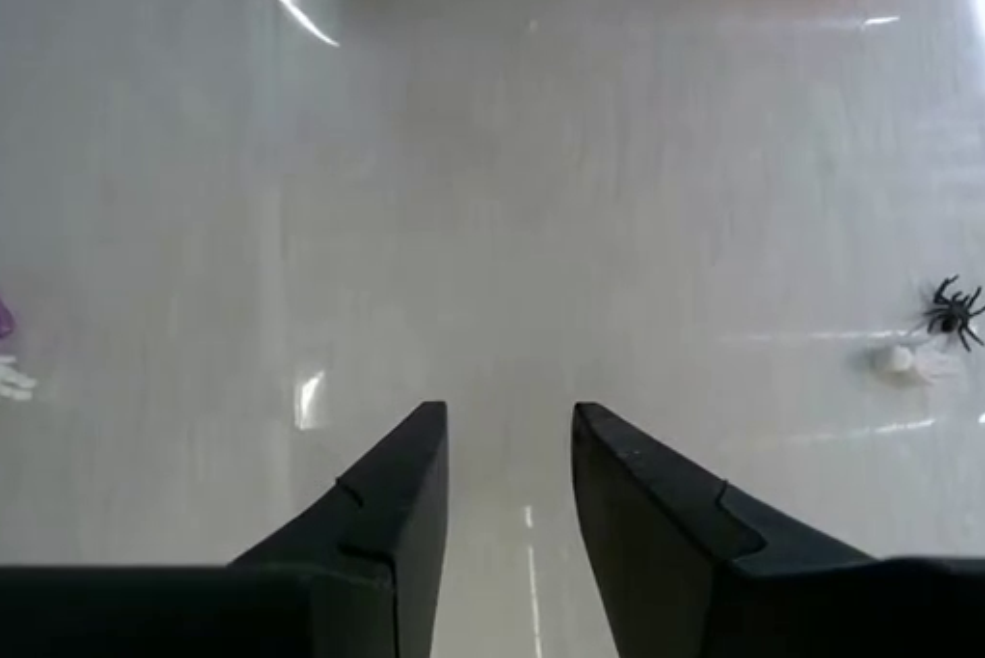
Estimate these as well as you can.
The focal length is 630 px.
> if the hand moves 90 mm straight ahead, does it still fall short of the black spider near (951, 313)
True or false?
true
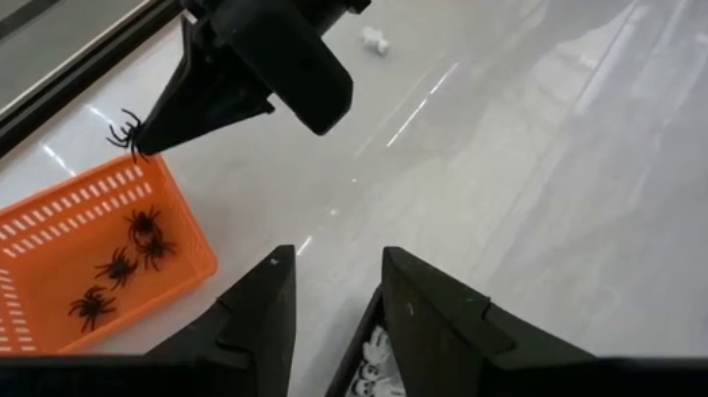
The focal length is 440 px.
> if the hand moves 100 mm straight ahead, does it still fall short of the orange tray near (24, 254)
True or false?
true
